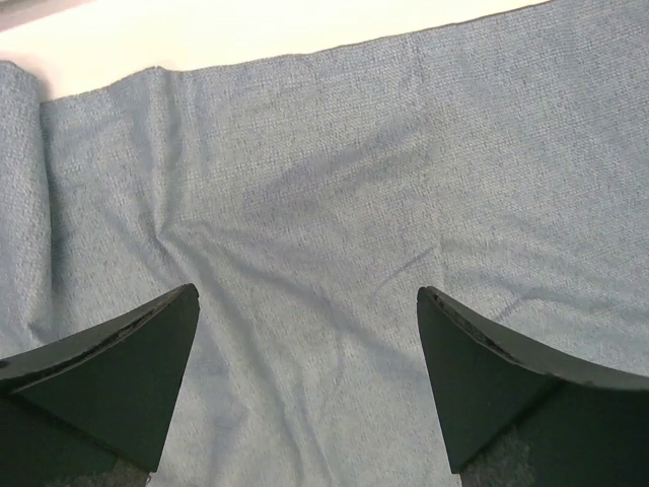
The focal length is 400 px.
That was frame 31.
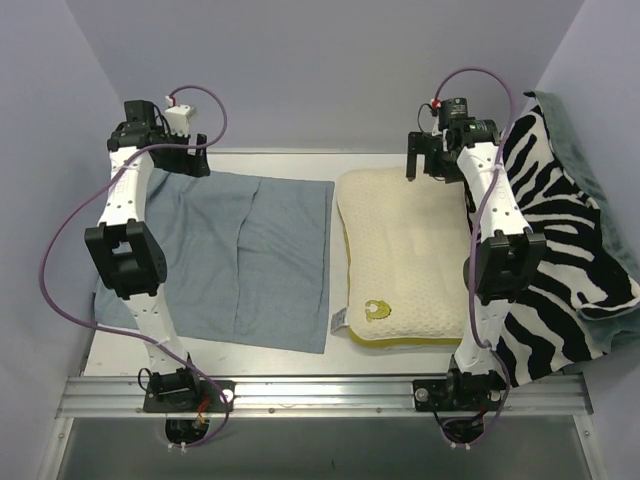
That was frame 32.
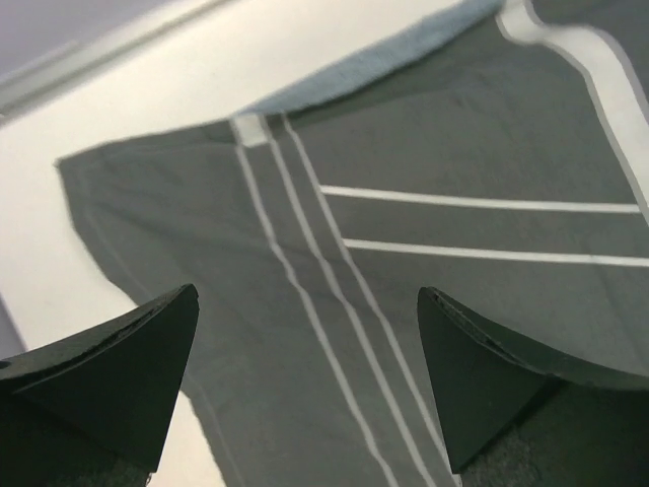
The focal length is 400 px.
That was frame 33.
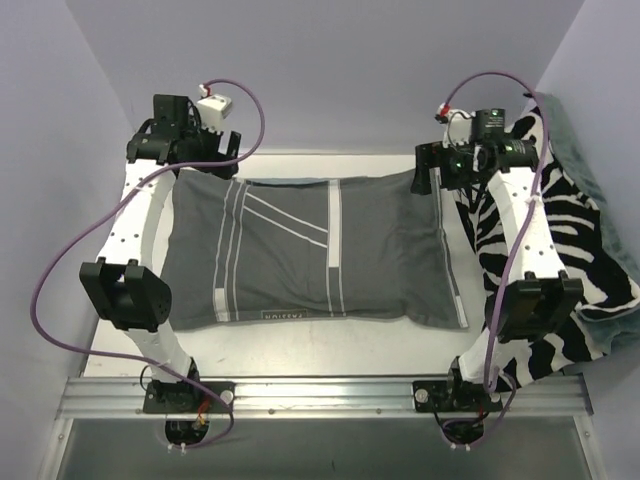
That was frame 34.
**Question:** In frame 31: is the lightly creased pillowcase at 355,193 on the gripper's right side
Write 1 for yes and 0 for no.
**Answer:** 1

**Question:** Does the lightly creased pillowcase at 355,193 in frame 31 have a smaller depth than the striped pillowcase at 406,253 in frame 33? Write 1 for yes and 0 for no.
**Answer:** 1

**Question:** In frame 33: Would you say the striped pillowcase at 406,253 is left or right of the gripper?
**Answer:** right

